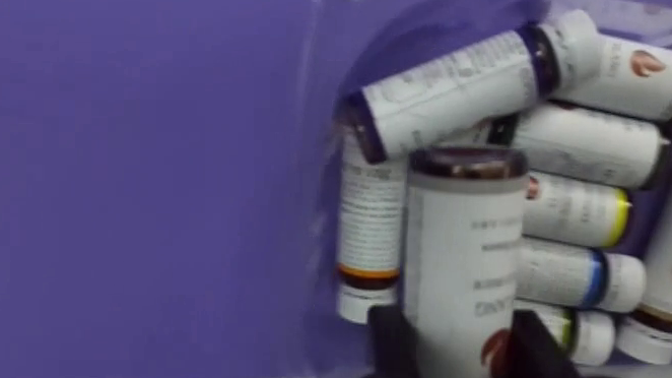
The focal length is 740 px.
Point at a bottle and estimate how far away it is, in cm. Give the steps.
Pixel: (487, 80)
Edge pixels: (356, 132), (600, 37)
Size in the image = sqrt((600 - 356)**2 + (132 - 37)**2) = 262 px
Physical size ~ 7.9 cm
Depth = focal length * physical size / size in the image = 740 * 7.9 / 262 = 22.3 cm
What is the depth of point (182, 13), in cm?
26.0
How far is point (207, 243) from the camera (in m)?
0.288
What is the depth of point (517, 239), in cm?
15.4
